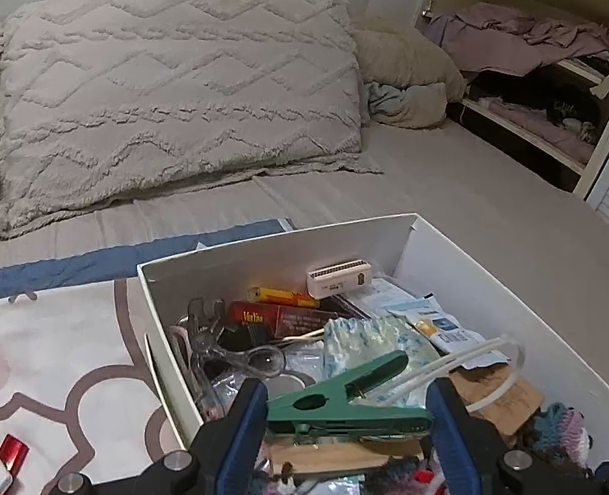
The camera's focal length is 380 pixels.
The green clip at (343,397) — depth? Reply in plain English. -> 11.2 centimeters, roughly.
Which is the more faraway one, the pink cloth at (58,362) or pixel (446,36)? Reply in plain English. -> Pixel (446,36) lies farther out.
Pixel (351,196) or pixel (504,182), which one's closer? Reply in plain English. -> Pixel (351,196) is closer to the camera.
